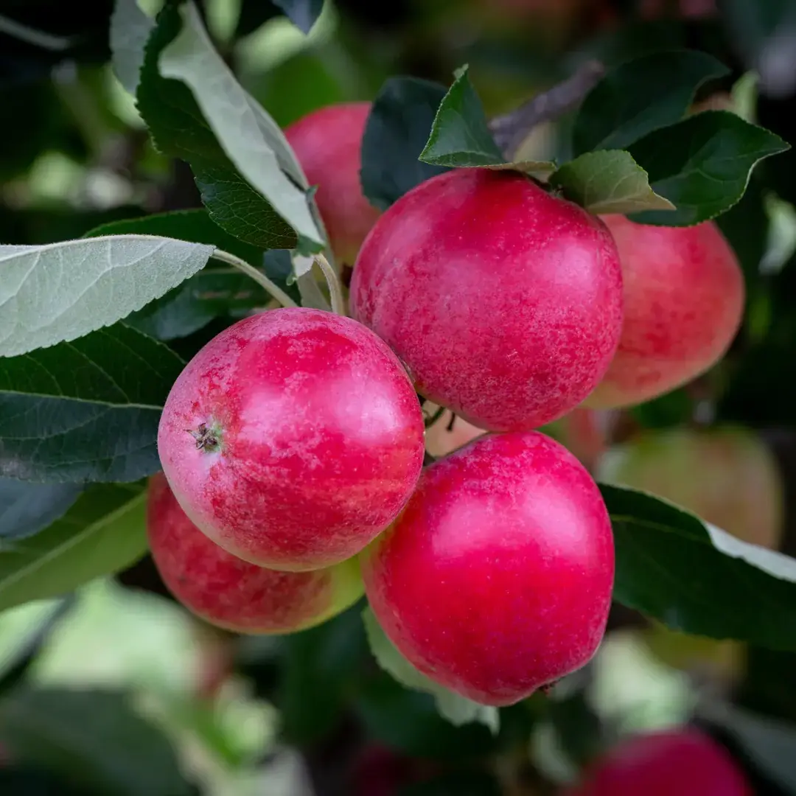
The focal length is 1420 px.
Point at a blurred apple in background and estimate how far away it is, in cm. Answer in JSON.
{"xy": [706, 477], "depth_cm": 59.0}
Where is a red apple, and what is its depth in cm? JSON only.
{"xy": [497, 567], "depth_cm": 34.0}
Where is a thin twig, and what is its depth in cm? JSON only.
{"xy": [545, 107], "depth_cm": 42.7}
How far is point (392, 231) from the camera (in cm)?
35.8
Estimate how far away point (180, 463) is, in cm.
32.4
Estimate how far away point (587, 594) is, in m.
0.35
